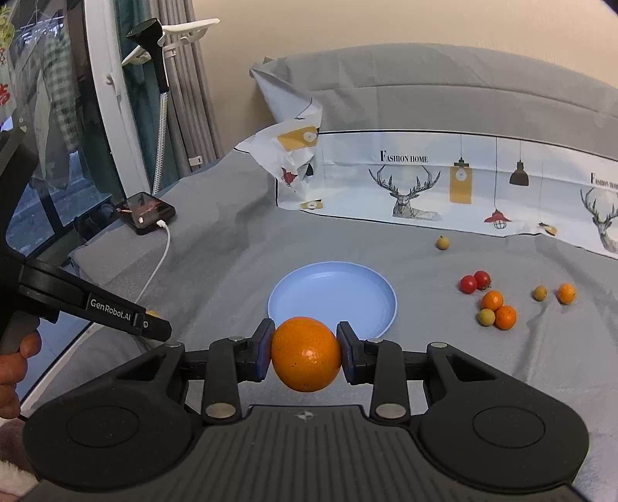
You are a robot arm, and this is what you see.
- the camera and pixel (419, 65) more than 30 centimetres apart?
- Yes
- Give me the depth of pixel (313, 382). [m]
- Estimated at 0.11 metres.
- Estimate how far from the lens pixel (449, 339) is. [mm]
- It's 370 millimetres away.
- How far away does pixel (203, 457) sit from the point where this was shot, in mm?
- It's about 42 millimetres away.
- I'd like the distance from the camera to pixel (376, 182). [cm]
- Maybe 75 centimetres.
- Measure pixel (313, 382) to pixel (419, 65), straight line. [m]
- It comes to 0.76 metres.
